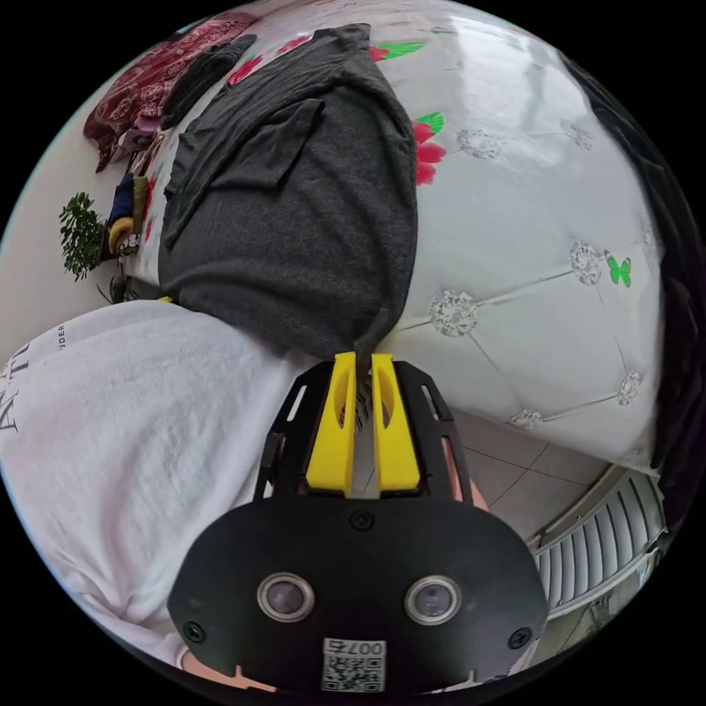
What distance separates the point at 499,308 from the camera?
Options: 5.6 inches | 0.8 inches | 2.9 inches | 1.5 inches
5.6 inches

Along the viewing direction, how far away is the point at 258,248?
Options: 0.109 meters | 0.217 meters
0.217 meters

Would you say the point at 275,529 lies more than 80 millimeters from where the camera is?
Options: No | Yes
No

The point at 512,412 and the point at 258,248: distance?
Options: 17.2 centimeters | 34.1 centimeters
34.1 centimeters

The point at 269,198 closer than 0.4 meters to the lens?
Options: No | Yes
Yes

